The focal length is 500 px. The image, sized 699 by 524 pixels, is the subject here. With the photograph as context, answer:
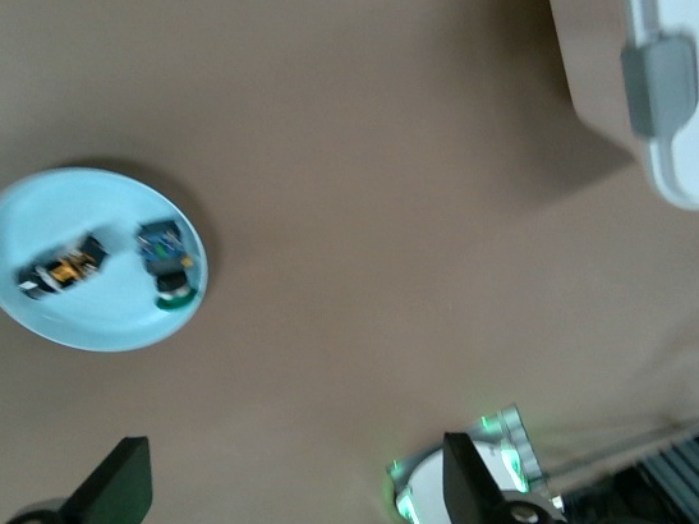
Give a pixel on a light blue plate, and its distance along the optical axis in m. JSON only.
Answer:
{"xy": [97, 326], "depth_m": 0.478}

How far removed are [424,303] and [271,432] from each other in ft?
0.81

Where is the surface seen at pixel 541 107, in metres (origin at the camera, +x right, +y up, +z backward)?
(0.177, 0.143, -0.462)

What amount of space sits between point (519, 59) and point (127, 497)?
1.445 feet

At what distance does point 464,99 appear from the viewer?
1.452ft

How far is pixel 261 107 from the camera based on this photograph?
41.0cm

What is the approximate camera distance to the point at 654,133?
316mm

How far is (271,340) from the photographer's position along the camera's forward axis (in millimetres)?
532

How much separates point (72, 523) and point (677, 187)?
387 mm

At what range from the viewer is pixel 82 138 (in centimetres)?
39.2

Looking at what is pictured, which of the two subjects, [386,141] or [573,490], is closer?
[386,141]

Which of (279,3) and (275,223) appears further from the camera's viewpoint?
(275,223)

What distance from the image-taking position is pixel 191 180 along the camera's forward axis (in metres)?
0.43

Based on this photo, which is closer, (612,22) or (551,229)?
(612,22)

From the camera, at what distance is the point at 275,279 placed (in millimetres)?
495

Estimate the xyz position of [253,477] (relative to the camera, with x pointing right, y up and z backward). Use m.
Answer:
(-0.124, -0.278, -0.635)

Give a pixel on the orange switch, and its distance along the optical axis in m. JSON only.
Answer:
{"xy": [61, 272], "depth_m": 0.404}

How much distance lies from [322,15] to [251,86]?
79 millimetres

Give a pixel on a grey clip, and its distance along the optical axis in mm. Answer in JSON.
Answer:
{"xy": [660, 81], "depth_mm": 298}

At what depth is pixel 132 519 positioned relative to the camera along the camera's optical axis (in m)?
0.13
